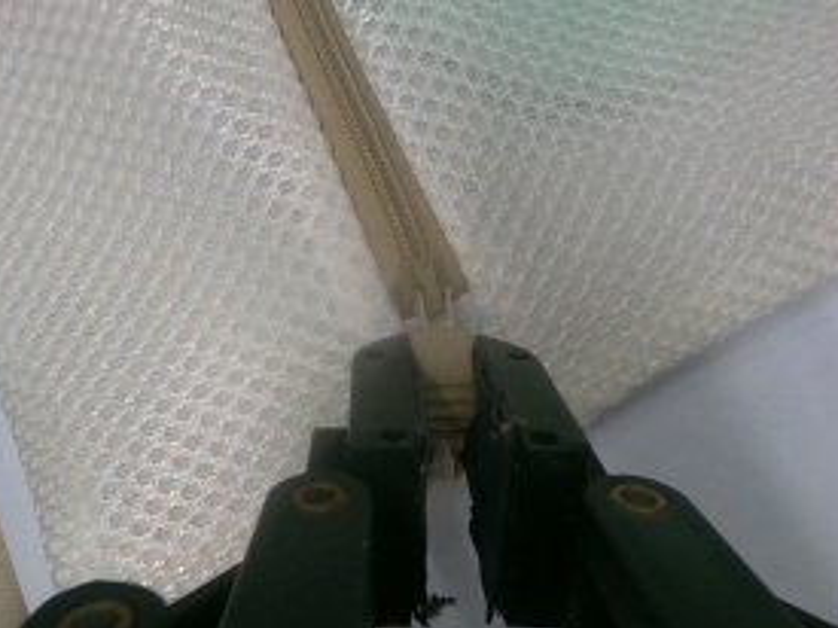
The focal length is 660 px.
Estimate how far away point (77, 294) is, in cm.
13.8
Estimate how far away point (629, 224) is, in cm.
13.1
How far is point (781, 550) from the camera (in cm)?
12.8
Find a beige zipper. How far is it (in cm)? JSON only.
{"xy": [415, 263], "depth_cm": 11.5}
